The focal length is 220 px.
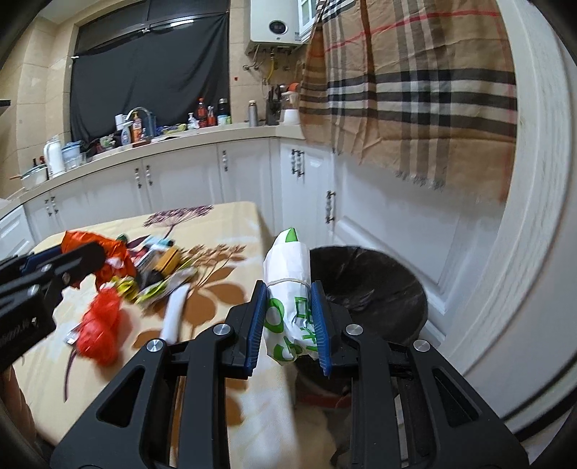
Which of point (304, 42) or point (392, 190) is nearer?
point (392, 190)

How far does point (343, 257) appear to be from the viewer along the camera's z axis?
0.458 metres

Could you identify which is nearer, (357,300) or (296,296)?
(296,296)

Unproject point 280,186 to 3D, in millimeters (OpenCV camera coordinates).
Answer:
(-58, -273, 1310)

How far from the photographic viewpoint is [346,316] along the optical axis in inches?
3.56

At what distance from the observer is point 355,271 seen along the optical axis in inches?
17.92

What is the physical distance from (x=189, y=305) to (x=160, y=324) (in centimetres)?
4.1

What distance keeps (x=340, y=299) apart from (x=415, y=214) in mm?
242

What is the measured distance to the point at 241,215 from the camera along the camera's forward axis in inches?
17.17

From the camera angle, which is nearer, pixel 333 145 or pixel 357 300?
pixel 357 300

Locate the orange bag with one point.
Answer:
(79, 240)

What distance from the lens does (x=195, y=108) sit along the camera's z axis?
1418 millimetres

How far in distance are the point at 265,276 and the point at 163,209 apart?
122.6cm

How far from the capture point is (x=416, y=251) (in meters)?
0.430

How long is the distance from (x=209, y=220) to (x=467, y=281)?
0.514m

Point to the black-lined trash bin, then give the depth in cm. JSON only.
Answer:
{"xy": [375, 284], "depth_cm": 43.1}

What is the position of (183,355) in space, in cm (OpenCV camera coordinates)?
(-3.8, 4.4, 6.5)

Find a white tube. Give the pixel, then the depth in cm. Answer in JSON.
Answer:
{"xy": [174, 310], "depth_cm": 20.2}

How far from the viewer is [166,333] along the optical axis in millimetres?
171

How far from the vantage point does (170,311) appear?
0.200 m
